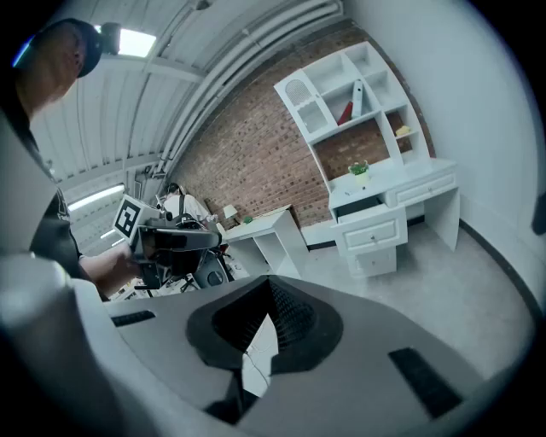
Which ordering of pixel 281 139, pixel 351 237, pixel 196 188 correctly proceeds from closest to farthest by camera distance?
pixel 351 237 < pixel 281 139 < pixel 196 188

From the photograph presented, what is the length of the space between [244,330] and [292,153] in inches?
63.21

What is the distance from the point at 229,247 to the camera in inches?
67.21

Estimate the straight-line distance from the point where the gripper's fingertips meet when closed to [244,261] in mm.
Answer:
1895

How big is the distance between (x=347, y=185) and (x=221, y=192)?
195.1cm

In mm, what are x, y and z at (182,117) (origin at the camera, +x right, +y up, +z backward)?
(-1258, 1364, -1356)

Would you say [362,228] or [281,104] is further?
[281,104]

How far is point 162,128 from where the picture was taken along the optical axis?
5.492 ft

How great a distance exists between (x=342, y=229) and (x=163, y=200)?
3113 mm

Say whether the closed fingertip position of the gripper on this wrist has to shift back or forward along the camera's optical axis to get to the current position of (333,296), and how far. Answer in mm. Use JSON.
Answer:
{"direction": "back", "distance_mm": 41}

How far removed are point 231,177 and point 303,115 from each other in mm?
1399

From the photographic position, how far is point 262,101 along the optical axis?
1.31 meters

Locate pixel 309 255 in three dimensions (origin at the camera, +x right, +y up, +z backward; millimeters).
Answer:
(537, -591, -1693)

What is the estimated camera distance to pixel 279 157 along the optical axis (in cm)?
152.5

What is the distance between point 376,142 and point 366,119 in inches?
9.86

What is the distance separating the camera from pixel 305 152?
4.487 ft

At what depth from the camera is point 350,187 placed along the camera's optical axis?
1.01 m

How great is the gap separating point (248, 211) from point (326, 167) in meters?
1.33

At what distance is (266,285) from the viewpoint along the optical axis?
99 millimetres

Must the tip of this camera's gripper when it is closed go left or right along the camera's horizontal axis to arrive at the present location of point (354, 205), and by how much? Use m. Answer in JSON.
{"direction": "right", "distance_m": 0.699}

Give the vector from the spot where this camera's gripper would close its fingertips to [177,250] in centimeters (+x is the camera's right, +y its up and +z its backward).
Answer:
(-14.3, -0.8, -7.1)

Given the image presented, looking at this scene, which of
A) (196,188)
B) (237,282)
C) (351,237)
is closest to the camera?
(237,282)

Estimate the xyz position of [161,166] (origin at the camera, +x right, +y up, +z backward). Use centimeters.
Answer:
(-231.3, 100.1, -215.6)

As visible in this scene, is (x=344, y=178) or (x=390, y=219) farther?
(x=344, y=178)

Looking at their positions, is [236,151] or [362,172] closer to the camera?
[362,172]

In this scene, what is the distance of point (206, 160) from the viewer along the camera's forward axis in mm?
2069

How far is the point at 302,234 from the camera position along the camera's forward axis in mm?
1758
